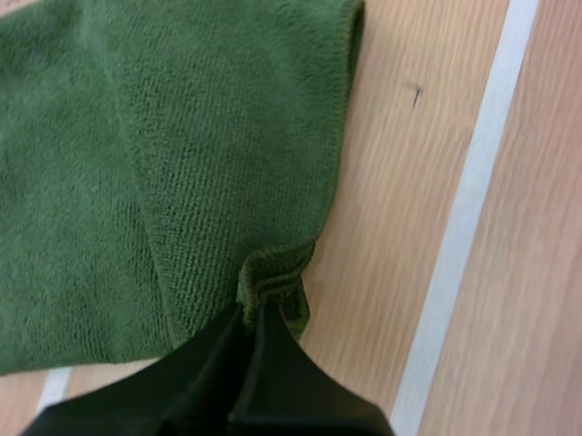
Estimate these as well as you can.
**Question:** What's the range from the camera to the surface at (547, 20)?
a. 6.3 inches b. 1.1 inches c. 3.5 inches d. 1.9 inches
**Answer:** a.

**Question:** What is the depth value of the surface at (161, 301)?
a. 3.7 inches b. 6.0 inches
**Answer:** b.

**Question:** Has the surface at (71, 100) got more than 5 inches of space between it and the camera?
a. No b. Yes
**Answer:** b.

**Question:** distance camera the surface at (96, 123)
a. 11.2 inches b. 7.0 inches
**Answer:** b.

